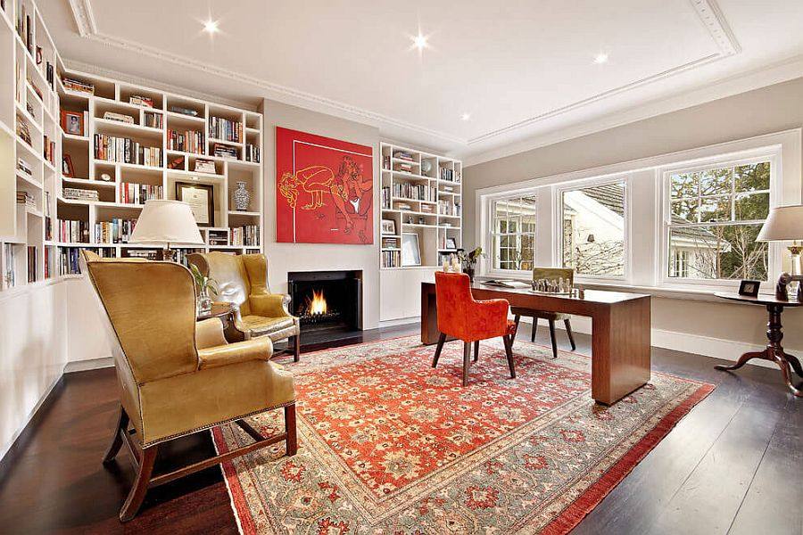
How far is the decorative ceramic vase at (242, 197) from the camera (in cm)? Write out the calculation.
Edge pixels: (242, 181), (240, 211)
Real size ~ 34.2 cm
Size in pixels = sqrt((242 - 240)**2 + (211 - 181)**2) = 30 px
Focal length ~ 360 px
Distance from the camera = focal length * real size / size in pixels = 360 * 34.2 / 30 = 410.4 cm
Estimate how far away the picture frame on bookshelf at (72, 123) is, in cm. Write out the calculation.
Edge pixels: (72, 111), (72, 135)
Real size ~ 21.7 cm
Size in pixels = 135 - 111 = 24 px
Distance from the camera = focal length * real size / size in pixels = 360 * 21.7 / 24 = 325.5 cm
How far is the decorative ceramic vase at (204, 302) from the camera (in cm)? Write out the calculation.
Edge pixels: (203, 290), (204, 313)
Real size ~ 16.2 cm
Size in pixels = sqrt((204 - 203)**2 + (313 - 290)**2) = 23 px
Distance from the camera = focal length * real size / size in pixels = 360 * 16.2 / 23 = 253.6 cm
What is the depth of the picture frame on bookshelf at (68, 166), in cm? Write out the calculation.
Edge pixels: (66, 153), (69, 177)
Real size ~ 22.1 cm
Size in pixels = sqrt((69 - 66)**2 + (177 - 153)**2) = 24 px
Distance from the camera = focal length * real size / size in pixels = 360 * 22.1 / 24 = 331.5 cm
